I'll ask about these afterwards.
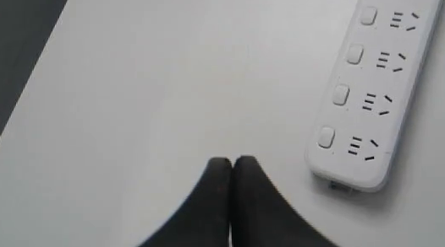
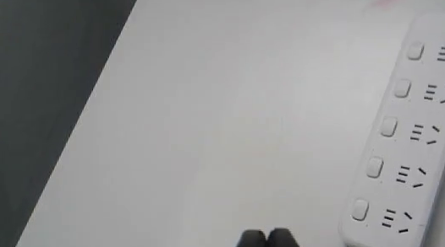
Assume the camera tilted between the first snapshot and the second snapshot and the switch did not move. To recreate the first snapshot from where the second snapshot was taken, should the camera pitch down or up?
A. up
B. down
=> B
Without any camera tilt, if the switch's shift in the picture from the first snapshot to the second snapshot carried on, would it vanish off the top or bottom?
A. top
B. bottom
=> B
